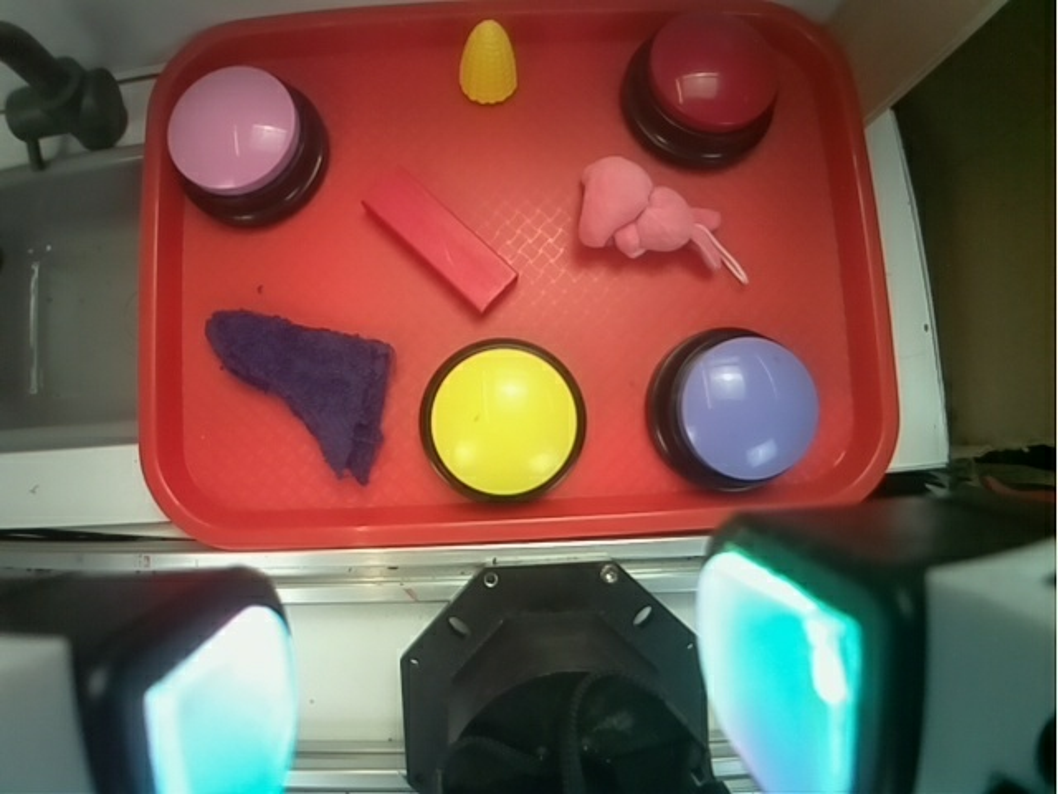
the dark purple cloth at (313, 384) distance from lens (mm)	304
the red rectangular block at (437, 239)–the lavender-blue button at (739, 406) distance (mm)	185
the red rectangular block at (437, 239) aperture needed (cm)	2.9
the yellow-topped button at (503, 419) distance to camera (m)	0.278
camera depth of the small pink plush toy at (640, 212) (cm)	27.6
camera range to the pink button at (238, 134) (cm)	29.2
